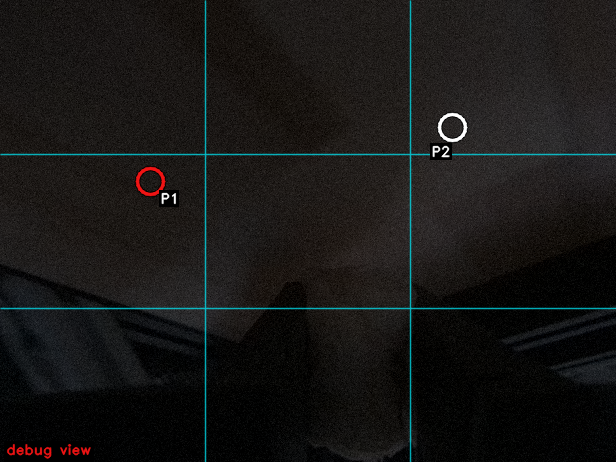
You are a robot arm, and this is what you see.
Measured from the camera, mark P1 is 95 mm away.
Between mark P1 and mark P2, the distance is 67 mm.
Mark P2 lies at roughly 88 mm from the camera.
